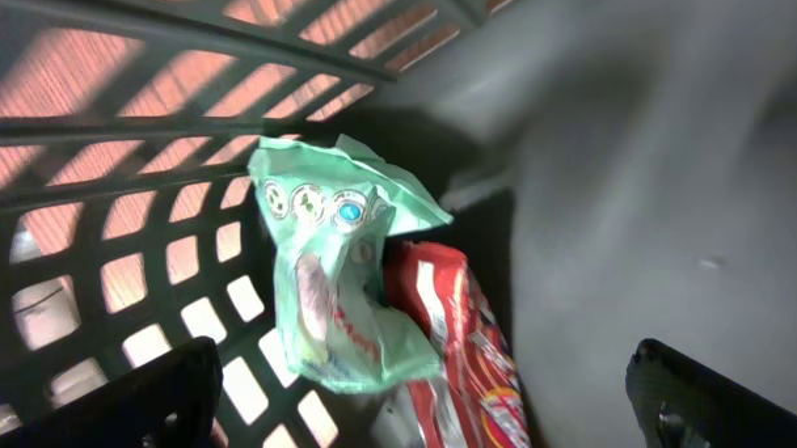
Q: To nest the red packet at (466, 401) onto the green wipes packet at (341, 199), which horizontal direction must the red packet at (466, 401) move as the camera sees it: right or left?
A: Left.
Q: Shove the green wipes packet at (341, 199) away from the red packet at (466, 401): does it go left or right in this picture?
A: Left.
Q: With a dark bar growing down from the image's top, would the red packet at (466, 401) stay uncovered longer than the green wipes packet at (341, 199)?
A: Yes.
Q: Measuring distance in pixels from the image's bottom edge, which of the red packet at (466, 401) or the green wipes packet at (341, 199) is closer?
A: The red packet.
